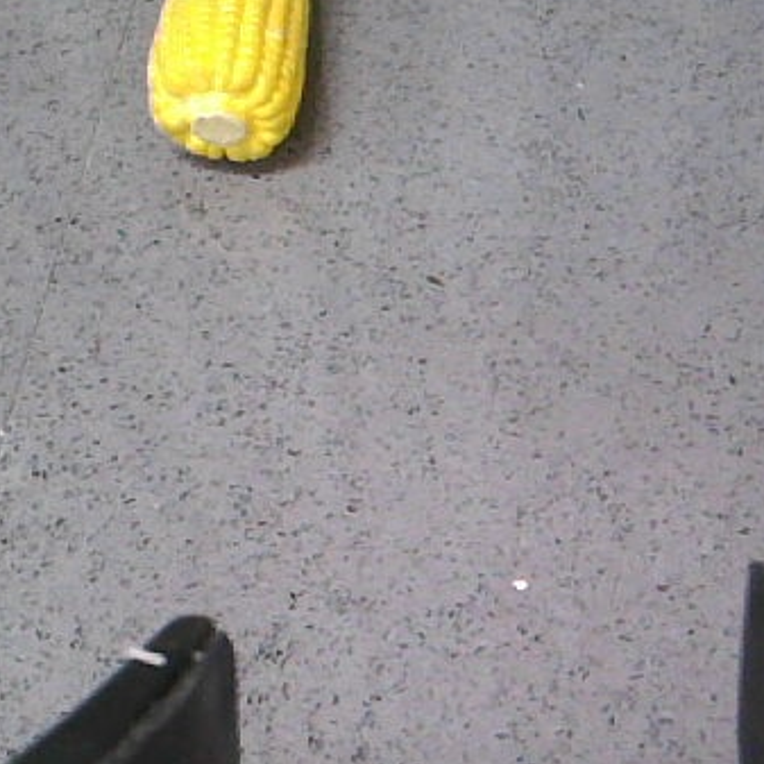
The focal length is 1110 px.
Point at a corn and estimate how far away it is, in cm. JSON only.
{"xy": [225, 60], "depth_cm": 36.7}
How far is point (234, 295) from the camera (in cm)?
35.9
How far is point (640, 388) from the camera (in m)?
0.34
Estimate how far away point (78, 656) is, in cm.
28.6
